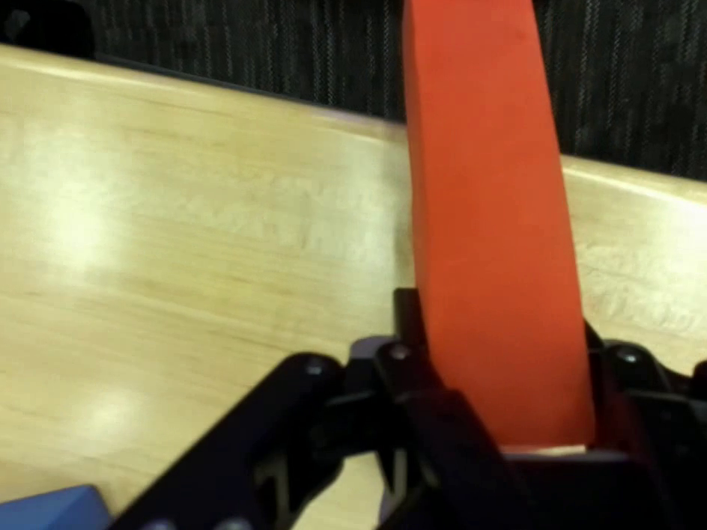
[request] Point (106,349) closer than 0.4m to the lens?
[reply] yes
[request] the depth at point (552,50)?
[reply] 106.3cm
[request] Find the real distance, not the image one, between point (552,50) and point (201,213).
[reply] 104.2cm
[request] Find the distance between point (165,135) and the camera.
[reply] 21.0cm
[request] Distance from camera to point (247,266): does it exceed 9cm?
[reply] yes
